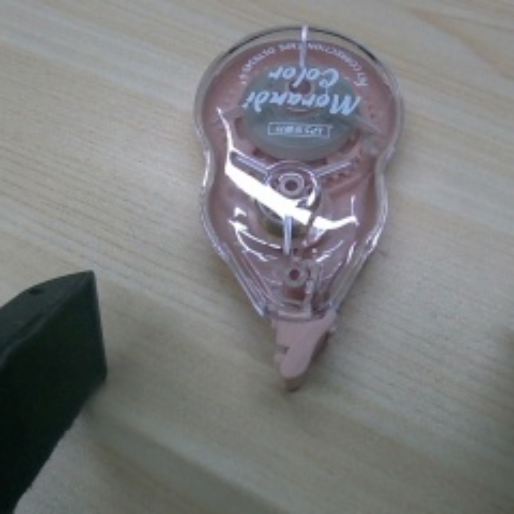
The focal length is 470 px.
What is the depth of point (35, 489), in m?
0.089
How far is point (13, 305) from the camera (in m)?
0.070
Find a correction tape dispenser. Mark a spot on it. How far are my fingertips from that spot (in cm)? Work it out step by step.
Where the fingertips would meet: pixel (323, 283), depth ≈ 11.2 cm
Correction tape dispenser: pixel (298, 99), depth ≈ 11.2 cm
Ahead = object depth − fingertip depth = 11.2 − 11.2 = 0.0 cm
Right of the fingertips ≈ -0.6 cm
Down from the fingertips ≈ -4.4 cm
Straight-line distance = √(ahead² + right² + down²) = √(0.0² + (-0.6)² + (-4.4)²) = 4.4 cm
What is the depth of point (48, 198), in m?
0.119
